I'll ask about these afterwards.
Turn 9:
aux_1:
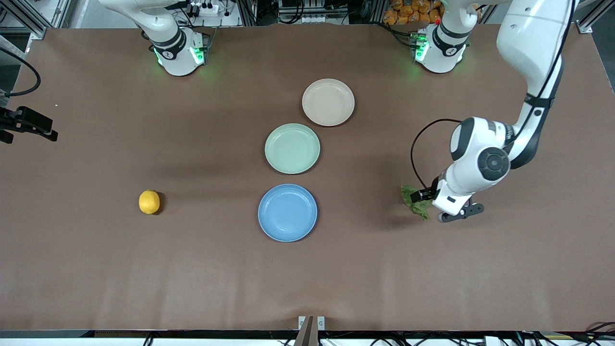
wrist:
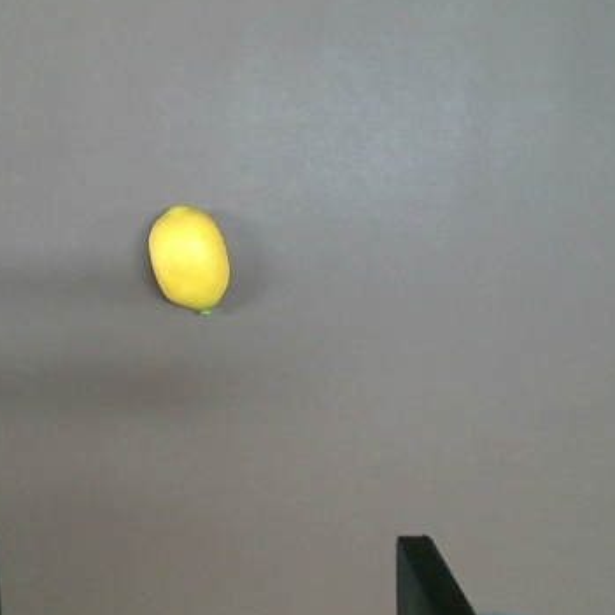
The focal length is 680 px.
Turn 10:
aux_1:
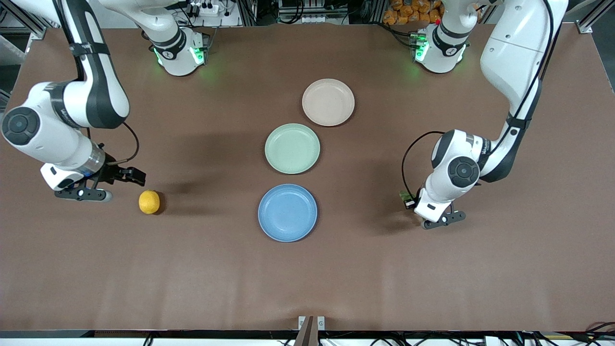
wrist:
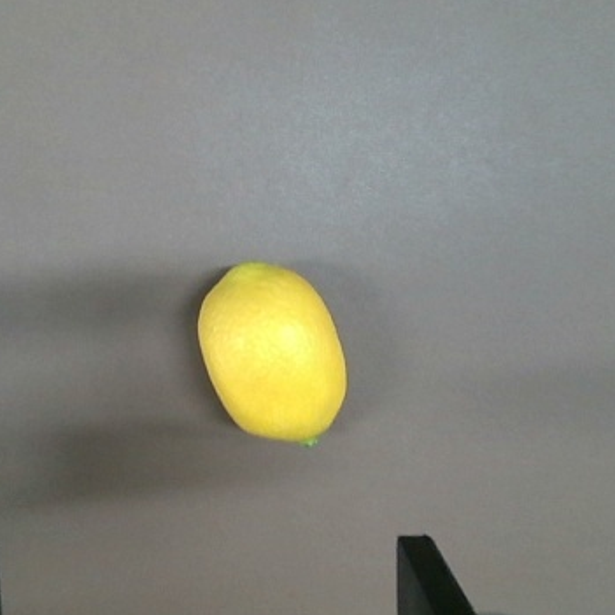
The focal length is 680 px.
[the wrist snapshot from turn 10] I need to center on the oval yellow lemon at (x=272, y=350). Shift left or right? right
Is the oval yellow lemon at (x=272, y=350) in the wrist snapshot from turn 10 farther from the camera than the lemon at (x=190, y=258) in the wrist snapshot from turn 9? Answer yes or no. no
